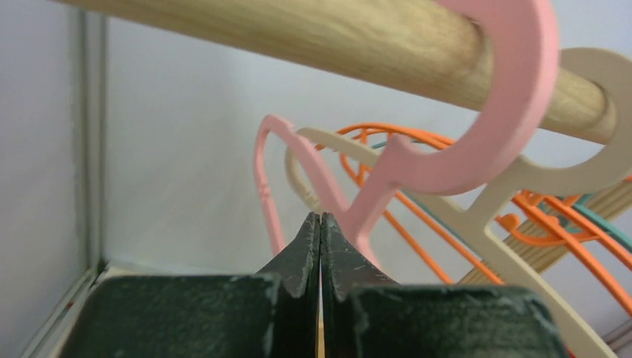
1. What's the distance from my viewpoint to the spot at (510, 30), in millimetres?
91 mm
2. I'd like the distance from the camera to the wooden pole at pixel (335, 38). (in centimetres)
8.5 cm
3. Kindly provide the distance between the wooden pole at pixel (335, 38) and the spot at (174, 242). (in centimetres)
60.3 cm
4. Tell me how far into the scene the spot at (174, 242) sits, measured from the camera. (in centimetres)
59.7 cm
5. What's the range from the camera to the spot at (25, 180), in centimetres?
36.6 cm
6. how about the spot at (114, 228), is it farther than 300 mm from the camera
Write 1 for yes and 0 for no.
1
